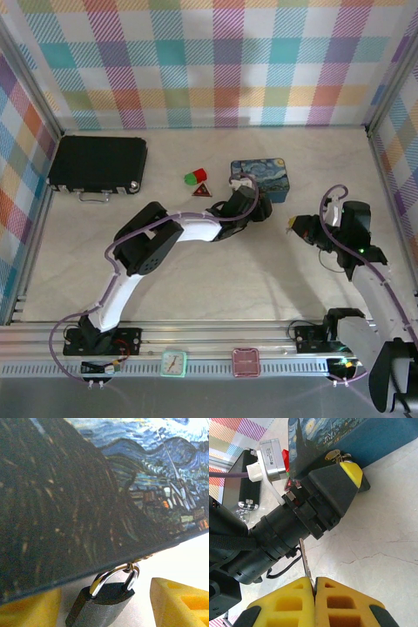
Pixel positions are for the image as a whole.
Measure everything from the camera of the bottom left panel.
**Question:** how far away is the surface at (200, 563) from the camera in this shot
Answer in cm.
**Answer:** 18.6cm.

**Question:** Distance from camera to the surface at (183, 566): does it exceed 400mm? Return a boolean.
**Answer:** False

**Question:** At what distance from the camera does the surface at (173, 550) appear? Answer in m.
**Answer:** 0.169m.

